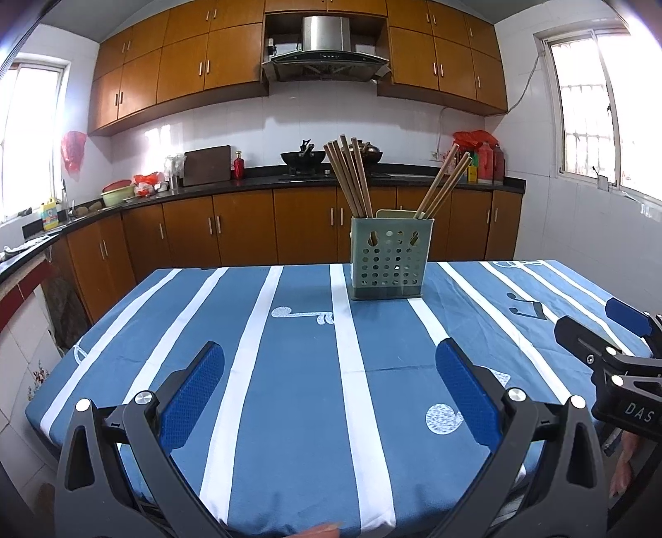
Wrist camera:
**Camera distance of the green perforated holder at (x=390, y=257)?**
405 millimetres.

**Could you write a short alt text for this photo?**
A holder of chopsticks stands on a blue and white striped tablecloth in a kitchen with brown cabinets.

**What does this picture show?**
It shows a kitchen with brown wooden cabinets and a range hood, seen past black gripper jaws with blue pads, with a perforated holder of wooden sticks on a table covered in blue and white striped cloth.

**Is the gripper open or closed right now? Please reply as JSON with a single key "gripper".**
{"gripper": "open"}

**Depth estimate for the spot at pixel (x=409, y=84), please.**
1411 millimetres.

